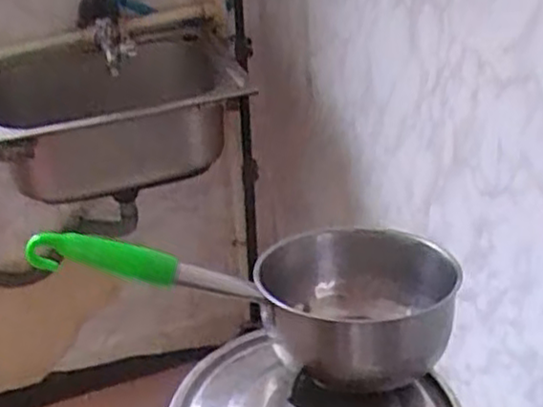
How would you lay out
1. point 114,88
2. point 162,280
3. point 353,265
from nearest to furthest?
1. point 162,280
2. point 353,265
3. point 114,88

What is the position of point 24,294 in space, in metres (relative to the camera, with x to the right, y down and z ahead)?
(-0.534, 0.197, 1.543)

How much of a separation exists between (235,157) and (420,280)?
925mm

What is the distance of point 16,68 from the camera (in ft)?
4.449

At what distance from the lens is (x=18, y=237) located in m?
1.483

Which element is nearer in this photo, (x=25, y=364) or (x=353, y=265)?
(x=353, y=265)

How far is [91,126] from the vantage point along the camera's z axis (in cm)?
108.6

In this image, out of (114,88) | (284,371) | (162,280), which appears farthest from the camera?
(114,88)

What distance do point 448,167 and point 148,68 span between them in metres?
0.659

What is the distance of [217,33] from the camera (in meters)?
1.370

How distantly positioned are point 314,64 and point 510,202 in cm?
64.4

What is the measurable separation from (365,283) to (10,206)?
0.976 metres

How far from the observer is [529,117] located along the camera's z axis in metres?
0.708

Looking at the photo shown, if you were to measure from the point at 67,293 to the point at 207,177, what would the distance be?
40.1cm

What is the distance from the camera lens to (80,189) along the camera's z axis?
1.164m

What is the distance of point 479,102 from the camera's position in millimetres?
795

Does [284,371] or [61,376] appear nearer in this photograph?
[284,371]

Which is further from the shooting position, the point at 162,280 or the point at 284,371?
the point at 284,371

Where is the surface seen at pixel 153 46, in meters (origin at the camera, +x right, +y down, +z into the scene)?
(-0.220, -0.293, 1.333)

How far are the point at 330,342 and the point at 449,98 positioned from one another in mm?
374

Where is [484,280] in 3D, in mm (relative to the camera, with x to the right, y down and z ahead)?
(254, 92, 867)

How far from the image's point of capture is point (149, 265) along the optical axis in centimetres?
56.6

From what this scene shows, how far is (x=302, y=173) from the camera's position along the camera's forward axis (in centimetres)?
154.4
